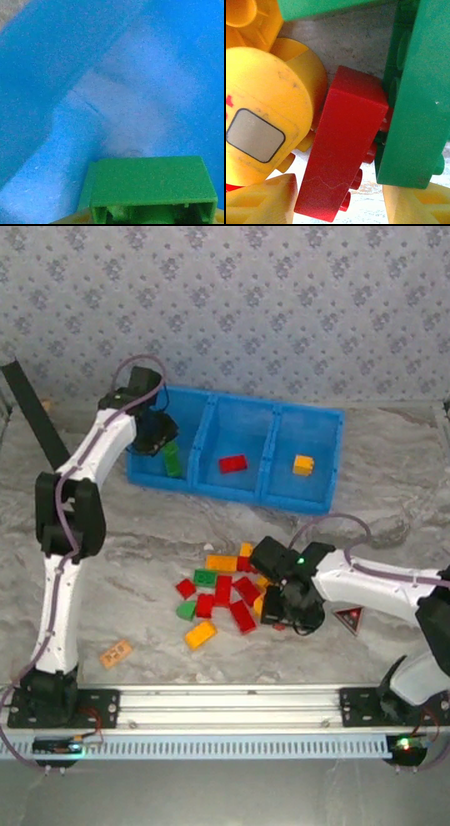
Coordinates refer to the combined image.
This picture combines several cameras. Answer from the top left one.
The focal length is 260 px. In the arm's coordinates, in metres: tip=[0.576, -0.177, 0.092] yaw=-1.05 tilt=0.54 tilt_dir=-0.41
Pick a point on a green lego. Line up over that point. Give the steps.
Green lego: pixel (153, 210)
Spot straight below the gripper: (151, 222)
Gap right in the image ≈ -0.007 m
Gap up in the image ≈ 0.013 m
Image right, in the arm's axes = (cos(yaw), sin(yaw)) = (cos(-1.05), sin(-1.05)) = (0.498, -0.867)
Image up, in the arm's axes = (-sin(yaw), cos(yaw)) = (0.867, 0.498)
Move = gap right * image right + gap up * image up = -0.007 * (0.498, -0.867) + 0.013 * (0.867, 0.498) = (0.008, 0.013) m
New position = tip + move = (0.576, -0.177) + (0.008, 0.013) = (0.584, -0.164) m
Distance to move = sqrt(0.008^2 + 0.013^2) = 0.015 m
Lined up to begin with (within 0.02 m)? 0.015 < 0.02, so yes
